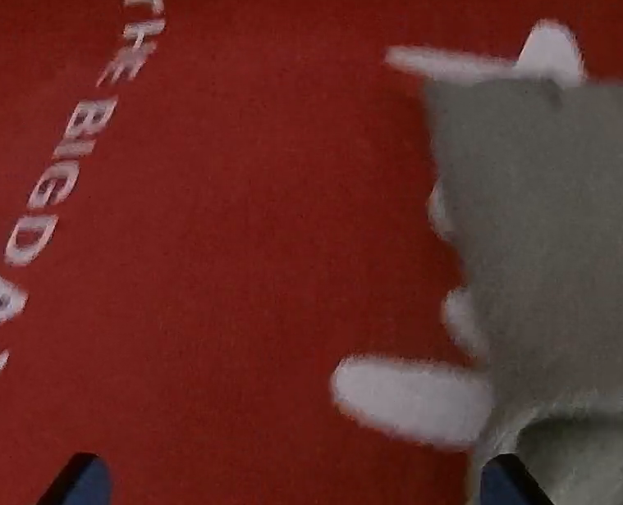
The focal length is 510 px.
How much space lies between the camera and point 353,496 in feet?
0.517

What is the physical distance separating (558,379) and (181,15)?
0.980 feet

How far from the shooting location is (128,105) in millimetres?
274

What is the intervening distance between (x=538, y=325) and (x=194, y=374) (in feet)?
0.431

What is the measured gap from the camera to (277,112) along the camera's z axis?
255 millimetres

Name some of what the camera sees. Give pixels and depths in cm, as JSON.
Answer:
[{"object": "red cloth", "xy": [208, 170], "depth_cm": 23.8}]

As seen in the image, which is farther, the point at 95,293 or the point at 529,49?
the point at 529,49

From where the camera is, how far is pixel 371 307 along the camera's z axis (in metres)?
0.193

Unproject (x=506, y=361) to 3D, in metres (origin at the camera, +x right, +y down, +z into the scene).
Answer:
(0.068, 0.036, 0.163)

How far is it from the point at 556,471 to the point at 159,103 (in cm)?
26.4

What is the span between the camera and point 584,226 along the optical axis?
0.634 feet

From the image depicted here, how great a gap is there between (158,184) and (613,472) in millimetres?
231

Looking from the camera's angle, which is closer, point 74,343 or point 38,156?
point 74,343

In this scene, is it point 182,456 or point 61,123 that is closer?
point 182,456

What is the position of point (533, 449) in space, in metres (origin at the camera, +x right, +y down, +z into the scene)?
(0.076, 0.064, 0.149)

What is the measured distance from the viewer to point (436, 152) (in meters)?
0.214

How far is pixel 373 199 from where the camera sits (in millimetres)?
221

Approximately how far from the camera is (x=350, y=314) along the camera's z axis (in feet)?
0.631
